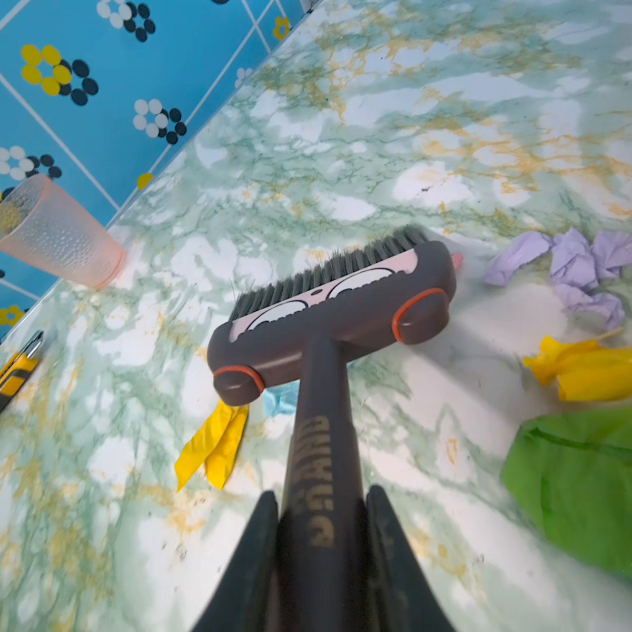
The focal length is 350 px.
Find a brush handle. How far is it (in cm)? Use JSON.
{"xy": [324, 523], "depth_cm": 8.0}
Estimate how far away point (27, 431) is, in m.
0.34
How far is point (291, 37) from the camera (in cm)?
46.9
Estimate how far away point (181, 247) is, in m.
0.37
